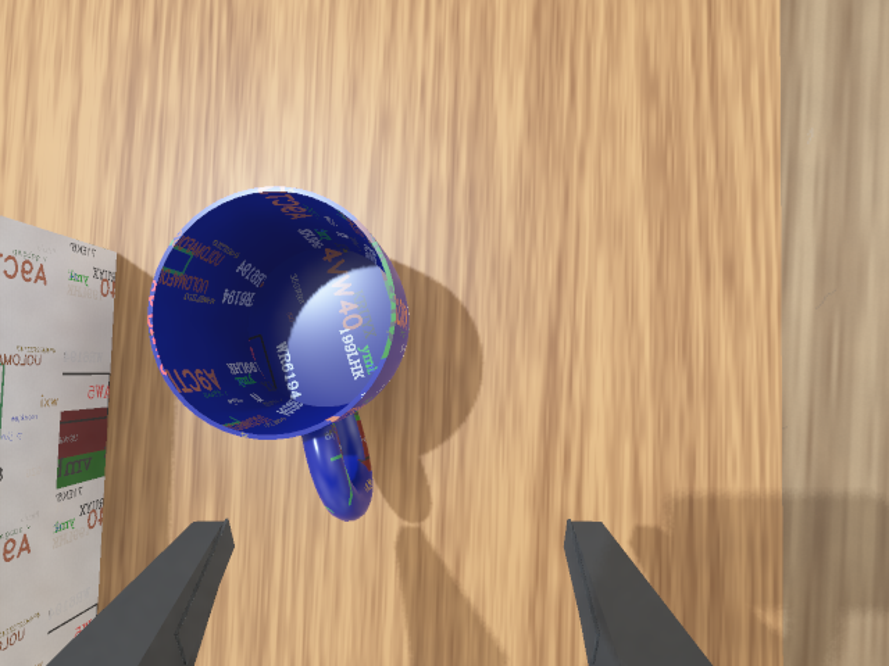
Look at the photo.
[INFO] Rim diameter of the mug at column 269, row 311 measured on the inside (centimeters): 6.7
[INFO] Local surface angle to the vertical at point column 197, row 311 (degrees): 3
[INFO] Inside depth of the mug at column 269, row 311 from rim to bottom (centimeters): 5.5
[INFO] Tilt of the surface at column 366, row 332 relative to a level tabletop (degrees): 0
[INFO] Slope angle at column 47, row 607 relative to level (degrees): 90
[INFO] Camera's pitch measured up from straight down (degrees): 6
